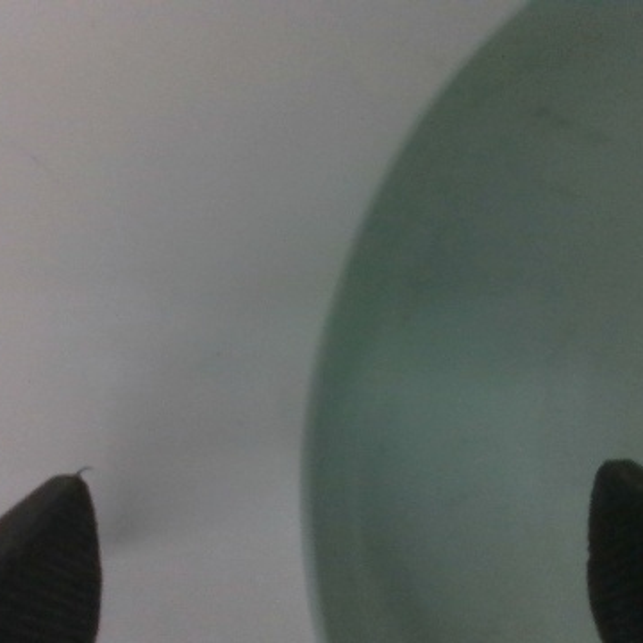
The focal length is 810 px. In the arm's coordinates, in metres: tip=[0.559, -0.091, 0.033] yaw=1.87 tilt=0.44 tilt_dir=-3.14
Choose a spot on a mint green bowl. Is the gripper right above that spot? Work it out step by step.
Mint green bowl: pixel (611, 302)
Going straight down, the gripper lands at: (331, 496)
Gap right in the image ≈ 0.052 m
Gap up in the image ≈ 0.031 m
Image right, in the arm's axes = (cos(yaw), sin(yaw)) = (cos(1.87), sin(1.87)) = (-0.295, 0.956)
Image up, in the arm's axes = (-sin(yaw), cos(yaw)) = (-0.956, -0.295)
Move = gap right * image right + gap up * image up = 0.052 * (-0.295, 0.956) + 0.031 * (-0.956, -0.295) = (-0.045, 0.041) m
New position = tip + move = (0.559, -0.091) + (-0.045, 0.041) = (0.514, -0.050) m
Length of the move = sqrt((-0.045)^2 + 0.041^2) = 0.061 m
Lined up (within 0.02 m)? 0.061 >= 0.02, so no
